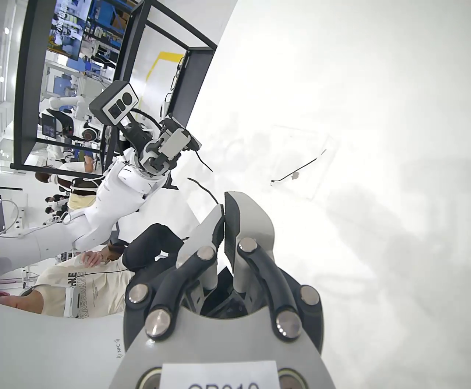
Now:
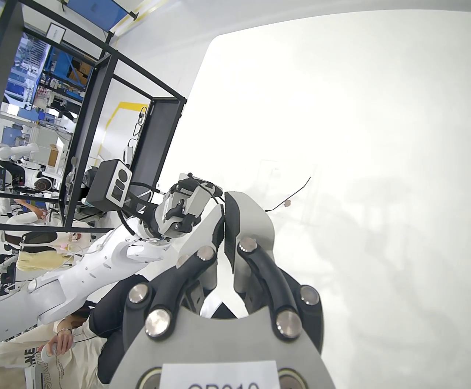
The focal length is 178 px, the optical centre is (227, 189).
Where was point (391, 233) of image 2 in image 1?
[400, 225]
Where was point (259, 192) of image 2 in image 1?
[271, 160]
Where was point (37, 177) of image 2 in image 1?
[84, 127]
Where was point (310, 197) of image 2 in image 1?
[320, 172]
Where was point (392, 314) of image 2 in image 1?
[376, 307]
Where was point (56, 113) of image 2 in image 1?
[102, 64]
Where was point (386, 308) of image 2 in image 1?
[371, 299]
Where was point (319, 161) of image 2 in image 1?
[339, 132]
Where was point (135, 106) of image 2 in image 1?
[174, 57]
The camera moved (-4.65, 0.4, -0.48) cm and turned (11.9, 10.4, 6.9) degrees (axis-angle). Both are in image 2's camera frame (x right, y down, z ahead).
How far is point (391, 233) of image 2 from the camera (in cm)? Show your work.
Same point in image 1: (400, 225)
Lens distortion: too large to triangulate
Depth by eye ≈ 21.7 cm
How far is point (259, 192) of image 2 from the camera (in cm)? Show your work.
Same point in image 1: (271, 160)
Lens distortion: small
With the camera's turn undone = (271, 160) rotated by (-11.9, -10.4, -6.9) degrees = (236, 195)
Disparity in x = 236 - 259 = -23 px
Pixels from centre = 236 - 227 = 9 px
Depth = (focal length * move right - pixels from centre * move ahead) / disparity = (178 * (-4.65) - 9 * (-0.48)) / (-23) = (-827.7 - (-4.32)) / (-23) = -823.38 / (-23) = 35.8 cm
